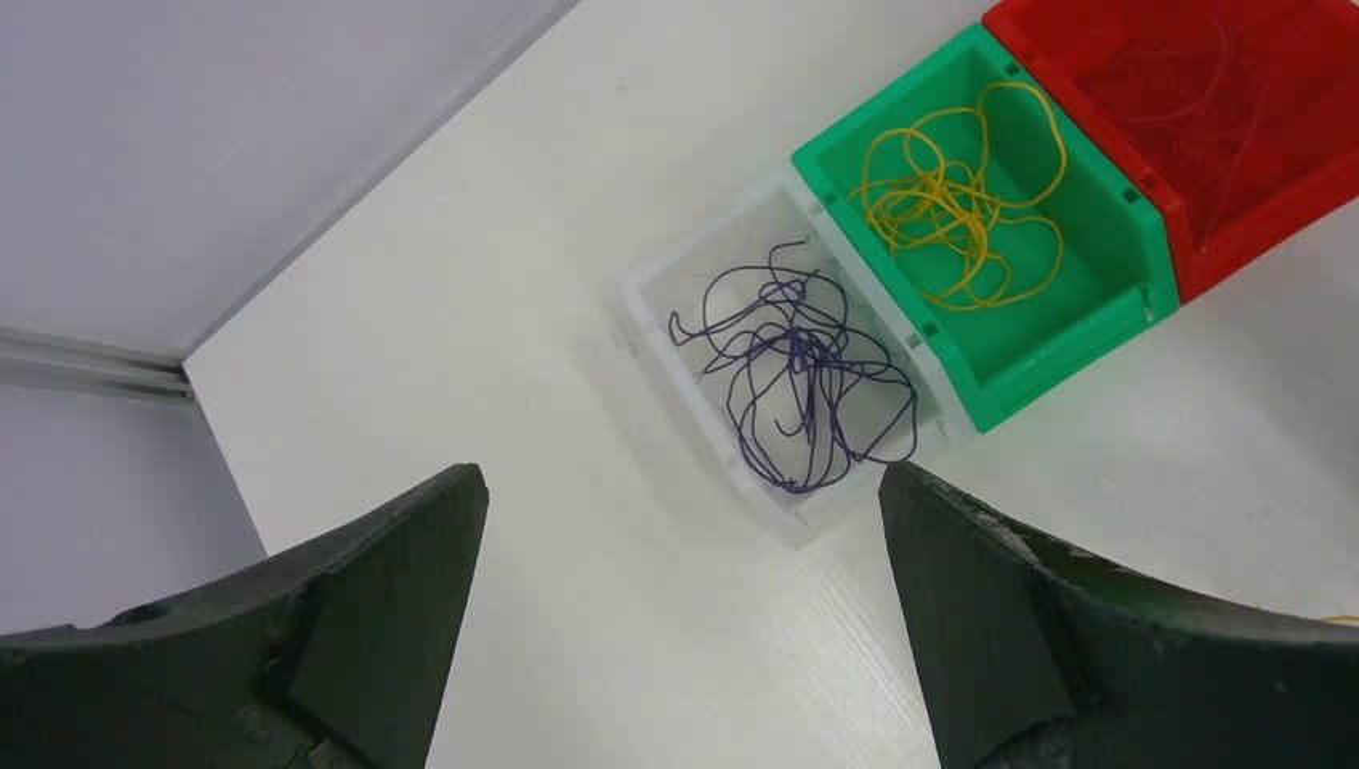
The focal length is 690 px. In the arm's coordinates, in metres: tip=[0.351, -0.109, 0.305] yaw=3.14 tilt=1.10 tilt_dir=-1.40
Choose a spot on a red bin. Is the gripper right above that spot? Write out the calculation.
Red bin: at (1205, 87)
Going straight down, the gripper lands at: (824, 498)
Offset right in the picture ≈ 0.222 m
Offset up in the picture ≈ 0.229 m
Picture right, in the arm's axes = (cos(yaw), sin(yaw)) = (cos(3.14), sin(3.14)) = (-1.000, 0.002)
Picture up, in the arm's axes = (-sin(yaw), cos(yaw)) = (-0.002, -1.000)
Move = offset right · picture right + offset up · picture up = 0.222 · (-1.000, 0.002) + 0.229 · (-0.002, -1.000) = (-0.222, -0.229) m
Target = tip + move = (0.351, -0.109) + (-0.222, -0.229) = (0.129, -0.338) m
Distance to move = √((-0.222)² + (-0.229)²) = 0.319 m
Lined up (within 0.02 m)? 0.319 ≥ 0.02, so no
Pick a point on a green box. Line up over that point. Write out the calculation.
Green box: at (1063, 332)
Going straight down, the gripper lands at: (824, 498)
Offset right in the picture ≈ 0.127 m
Offset up in the picture ≈ 0.083 m
Picture right, in the arm's axes = (cos(yaw), sin(yaw)) = (cos(3.14), sin(3.14)) = (-1.000, 0.002)
Picture up, in the arm's axes = (-sin(yaw), cos(yaw)) = (-0.002, -1.000)
Move = offset right · picture right + offset up · picture up = 0.127 · (-1.000, 0.002) + 0.083 · (-0.002, -1.000) = (-0.127, -0.083) m
Target = tip + move = (0.351, -0.109) + (-0.127, -0.083) = (0.224, -0.192) m
Distance to move = √((-0.127)² + (-0.083)²) = 0.152 m
Already lined up (within 0.02 m)? 0.152 ≥ 0.02, so no
